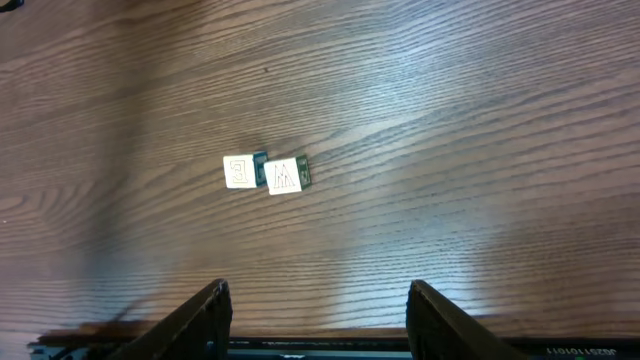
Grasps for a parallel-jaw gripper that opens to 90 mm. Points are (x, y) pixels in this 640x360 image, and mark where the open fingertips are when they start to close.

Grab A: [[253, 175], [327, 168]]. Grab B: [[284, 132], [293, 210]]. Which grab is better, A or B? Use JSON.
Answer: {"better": "B", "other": "blocked"}

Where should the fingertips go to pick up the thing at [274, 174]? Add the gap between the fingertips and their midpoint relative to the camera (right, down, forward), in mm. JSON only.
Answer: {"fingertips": [[290, 143], [297, 199]], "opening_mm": 53, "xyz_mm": [-22, -6, 302]}

